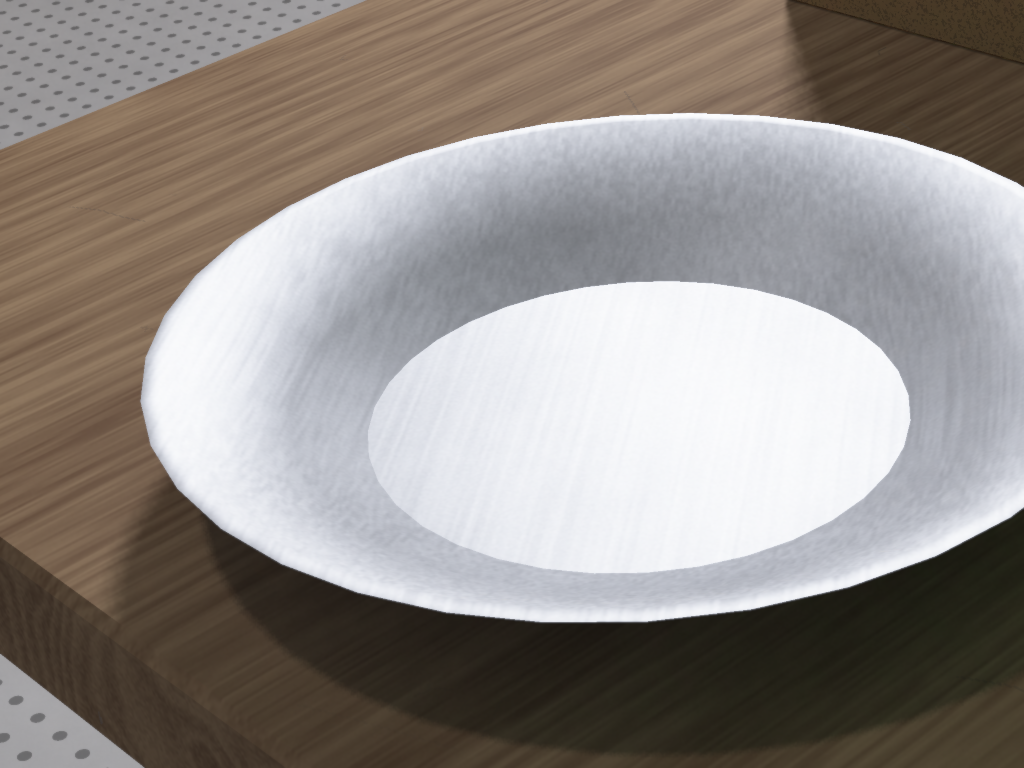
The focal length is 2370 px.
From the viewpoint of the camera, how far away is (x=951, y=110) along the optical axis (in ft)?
1.687

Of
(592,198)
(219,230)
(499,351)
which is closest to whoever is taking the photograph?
(499,351)

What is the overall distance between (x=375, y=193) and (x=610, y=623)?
124mm

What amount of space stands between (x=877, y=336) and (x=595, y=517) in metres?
0.072

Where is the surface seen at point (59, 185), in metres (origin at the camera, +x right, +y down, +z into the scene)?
(-0.100, -0.044, 0.521)

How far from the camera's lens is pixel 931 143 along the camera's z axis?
501 mm

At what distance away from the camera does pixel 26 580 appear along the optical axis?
1.306 feet

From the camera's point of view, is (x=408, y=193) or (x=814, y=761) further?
(x=408, y=193)

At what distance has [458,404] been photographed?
42.0 cm

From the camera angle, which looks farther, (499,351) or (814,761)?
(499,351)

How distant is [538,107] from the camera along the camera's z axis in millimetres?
534

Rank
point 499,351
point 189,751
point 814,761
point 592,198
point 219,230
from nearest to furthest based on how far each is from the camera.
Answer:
point 814,761
point 189,751
point 499,351
point 592,198
point 219,230

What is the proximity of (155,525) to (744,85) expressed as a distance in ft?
0.644

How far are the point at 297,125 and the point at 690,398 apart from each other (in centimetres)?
15.8

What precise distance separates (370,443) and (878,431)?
0.287ft

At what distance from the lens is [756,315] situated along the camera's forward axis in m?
0.438

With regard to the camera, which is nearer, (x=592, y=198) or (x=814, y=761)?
(x=814, y=761)

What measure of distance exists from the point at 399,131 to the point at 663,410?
14.2 centimetres

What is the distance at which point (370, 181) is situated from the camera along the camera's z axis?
18.12 inches

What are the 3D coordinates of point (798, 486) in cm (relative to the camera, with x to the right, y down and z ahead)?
(4.7, 1.7, 38.9)

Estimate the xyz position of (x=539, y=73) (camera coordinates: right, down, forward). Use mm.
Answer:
(6, -72, 550)

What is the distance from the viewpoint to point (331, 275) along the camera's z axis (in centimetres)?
44.3

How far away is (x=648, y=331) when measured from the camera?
436 mm
